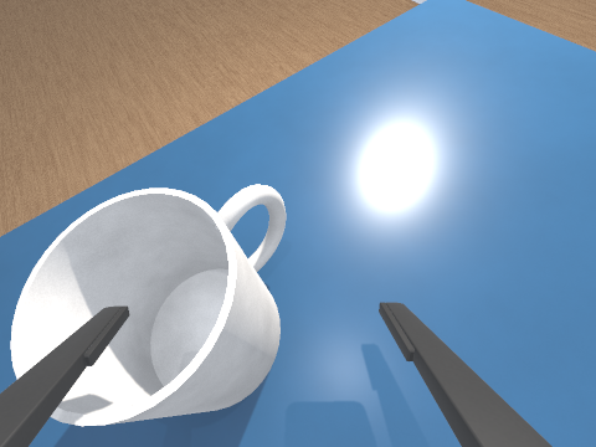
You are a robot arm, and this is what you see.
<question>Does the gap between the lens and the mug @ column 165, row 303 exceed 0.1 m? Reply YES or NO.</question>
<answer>YES</answer>
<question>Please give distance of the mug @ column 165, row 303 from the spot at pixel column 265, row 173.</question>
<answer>0.127 m</answer>
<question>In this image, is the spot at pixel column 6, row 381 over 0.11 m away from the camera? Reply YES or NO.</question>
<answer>YES</answer>
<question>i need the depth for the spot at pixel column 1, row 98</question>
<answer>1.753 m</answer>
